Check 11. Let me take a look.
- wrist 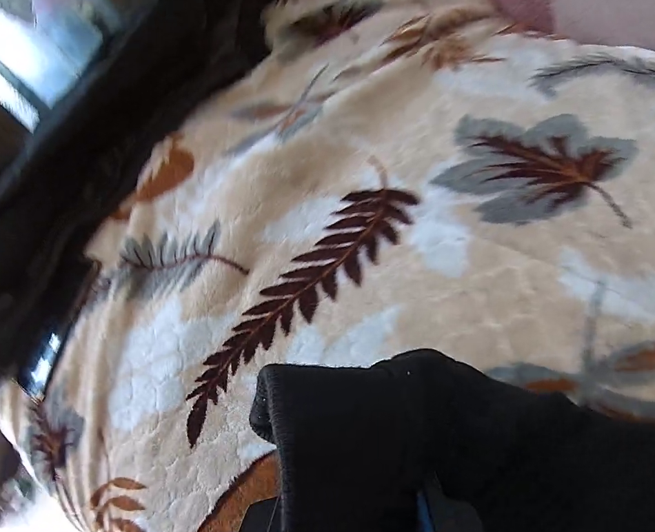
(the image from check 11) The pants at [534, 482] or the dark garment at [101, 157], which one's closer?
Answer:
the pants
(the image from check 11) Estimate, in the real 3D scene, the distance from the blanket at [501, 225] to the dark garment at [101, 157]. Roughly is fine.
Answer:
approx. 43 centimeters
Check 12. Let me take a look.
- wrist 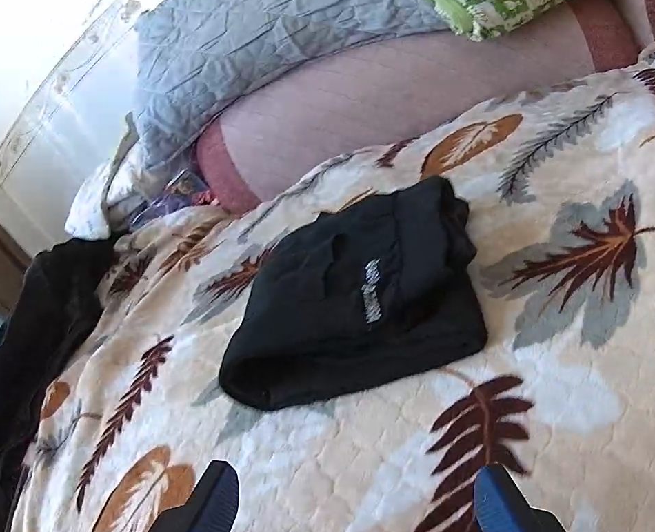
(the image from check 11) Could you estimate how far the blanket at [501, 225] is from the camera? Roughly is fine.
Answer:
approx. 27 centimeters
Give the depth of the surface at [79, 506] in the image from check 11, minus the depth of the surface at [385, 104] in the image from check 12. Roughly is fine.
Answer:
-35 centimeters
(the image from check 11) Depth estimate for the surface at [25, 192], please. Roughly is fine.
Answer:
approx. 39 centimeters
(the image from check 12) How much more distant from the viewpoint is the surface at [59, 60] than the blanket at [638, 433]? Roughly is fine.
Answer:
approx. 73 centimeters
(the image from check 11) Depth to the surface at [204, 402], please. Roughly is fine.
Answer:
approx. 27 centimeters
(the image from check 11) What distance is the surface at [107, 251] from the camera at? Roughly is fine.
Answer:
approx. 40 centimeters
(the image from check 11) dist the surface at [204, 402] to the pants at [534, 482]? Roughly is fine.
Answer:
approx. 21 centimeters
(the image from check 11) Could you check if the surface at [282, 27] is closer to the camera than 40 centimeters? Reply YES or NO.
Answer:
NO
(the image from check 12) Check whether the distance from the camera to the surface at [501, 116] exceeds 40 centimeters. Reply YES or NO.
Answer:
YES
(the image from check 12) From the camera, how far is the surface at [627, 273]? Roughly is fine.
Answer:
approx. 22 centimeters
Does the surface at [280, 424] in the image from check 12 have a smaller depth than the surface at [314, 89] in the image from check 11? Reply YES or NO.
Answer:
YES
